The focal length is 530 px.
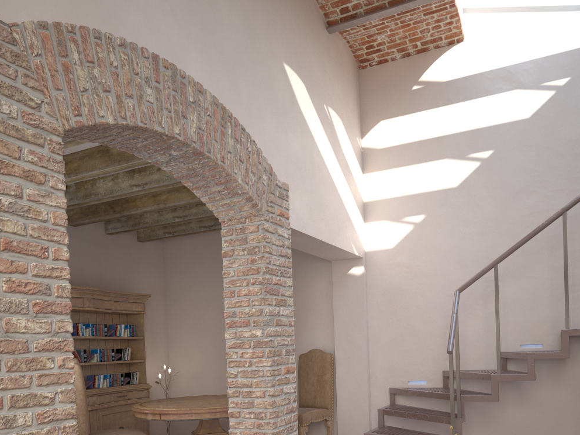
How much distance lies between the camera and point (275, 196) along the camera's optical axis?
14.2ft

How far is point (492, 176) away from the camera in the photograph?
5681mm

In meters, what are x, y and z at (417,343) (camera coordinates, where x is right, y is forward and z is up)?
(1.39, 5.64, -1.34)

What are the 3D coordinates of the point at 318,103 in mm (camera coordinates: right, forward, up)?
(268, 5389, 1022)

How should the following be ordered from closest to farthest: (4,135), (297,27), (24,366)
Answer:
(24,366) < (4,135) < (297,27)

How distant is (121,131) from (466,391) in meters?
3.77

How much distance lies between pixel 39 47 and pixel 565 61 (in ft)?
16.0

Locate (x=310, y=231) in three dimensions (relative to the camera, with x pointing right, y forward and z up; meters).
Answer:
(0.18, 4.85, -0.13)

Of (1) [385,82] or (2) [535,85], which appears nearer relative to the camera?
(2) [535,85]

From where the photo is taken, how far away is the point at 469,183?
5771 mm

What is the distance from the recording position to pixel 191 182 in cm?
391

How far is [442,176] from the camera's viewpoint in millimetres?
5923

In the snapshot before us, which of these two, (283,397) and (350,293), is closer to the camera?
(283,397)

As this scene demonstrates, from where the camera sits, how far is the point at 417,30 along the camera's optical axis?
20.0 feet

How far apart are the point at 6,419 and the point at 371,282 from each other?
4539 millimetres

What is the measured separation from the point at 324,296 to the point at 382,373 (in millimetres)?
1146

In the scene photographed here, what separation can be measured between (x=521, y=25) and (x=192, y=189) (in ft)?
12.9

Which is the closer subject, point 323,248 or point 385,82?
point 323,248

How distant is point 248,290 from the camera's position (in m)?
4.04

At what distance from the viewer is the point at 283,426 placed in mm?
3882

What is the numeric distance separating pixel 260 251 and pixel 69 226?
10.0 ft

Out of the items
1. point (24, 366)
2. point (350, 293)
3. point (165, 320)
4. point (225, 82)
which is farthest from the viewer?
point (165, 320)

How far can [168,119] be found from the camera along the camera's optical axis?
326 cm
